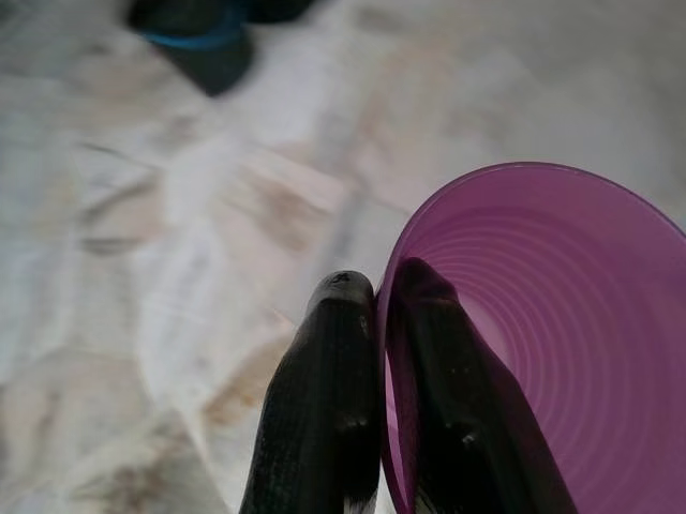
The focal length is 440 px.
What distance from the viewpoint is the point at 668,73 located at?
33.75 inches

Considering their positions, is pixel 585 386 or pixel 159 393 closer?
pixel 585 386

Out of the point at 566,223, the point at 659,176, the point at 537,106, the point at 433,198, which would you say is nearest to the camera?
the point at 433,198

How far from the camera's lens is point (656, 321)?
0.376ft

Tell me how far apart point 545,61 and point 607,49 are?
0.121m

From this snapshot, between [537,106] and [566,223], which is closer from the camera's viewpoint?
[566,223]

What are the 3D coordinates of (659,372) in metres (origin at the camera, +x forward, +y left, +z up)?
(0.113, -0.081, -0.030)

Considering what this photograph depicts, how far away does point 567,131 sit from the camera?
0.873m

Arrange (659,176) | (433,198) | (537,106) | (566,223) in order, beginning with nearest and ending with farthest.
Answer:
(433,198) → (566,223) → (659,176) → (537,106)

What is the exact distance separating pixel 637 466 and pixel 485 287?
0.200 ft

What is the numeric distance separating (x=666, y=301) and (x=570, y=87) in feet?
3.109

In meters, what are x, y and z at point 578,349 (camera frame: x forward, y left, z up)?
(0.130, -0.069, -0.027)

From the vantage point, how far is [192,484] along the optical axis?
2.842 feet

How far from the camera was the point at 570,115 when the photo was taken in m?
0.881

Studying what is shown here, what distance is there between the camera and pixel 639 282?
11.5 centimetres

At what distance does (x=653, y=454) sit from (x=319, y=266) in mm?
835

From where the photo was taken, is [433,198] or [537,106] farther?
[537,106]

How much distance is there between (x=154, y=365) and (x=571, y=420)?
1032 millimetres

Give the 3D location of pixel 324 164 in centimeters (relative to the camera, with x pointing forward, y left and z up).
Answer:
(104.1, 5.5, 22.3)

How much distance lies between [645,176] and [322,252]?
2.131ft

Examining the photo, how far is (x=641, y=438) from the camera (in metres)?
0.110

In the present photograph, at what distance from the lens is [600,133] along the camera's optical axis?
85.9cm

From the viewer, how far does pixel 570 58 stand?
36.27 inches
